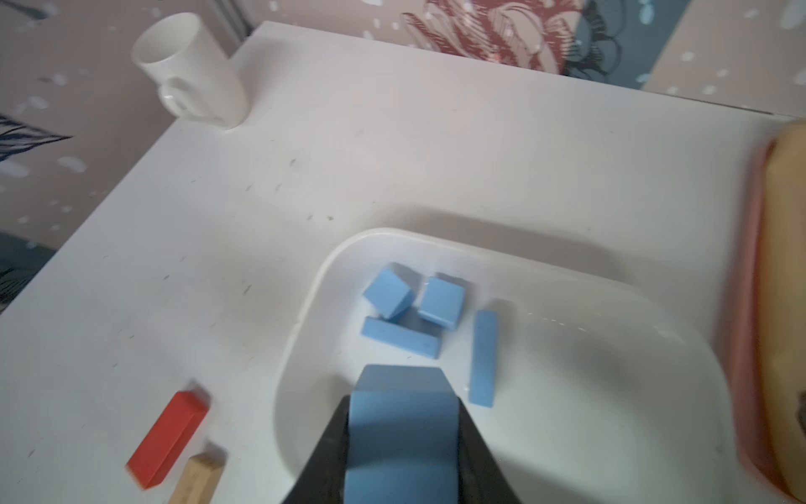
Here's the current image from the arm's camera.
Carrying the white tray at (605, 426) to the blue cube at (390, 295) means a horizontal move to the left in the frame.
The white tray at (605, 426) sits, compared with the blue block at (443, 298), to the right in the photo.
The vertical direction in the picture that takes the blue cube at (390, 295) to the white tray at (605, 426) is down.
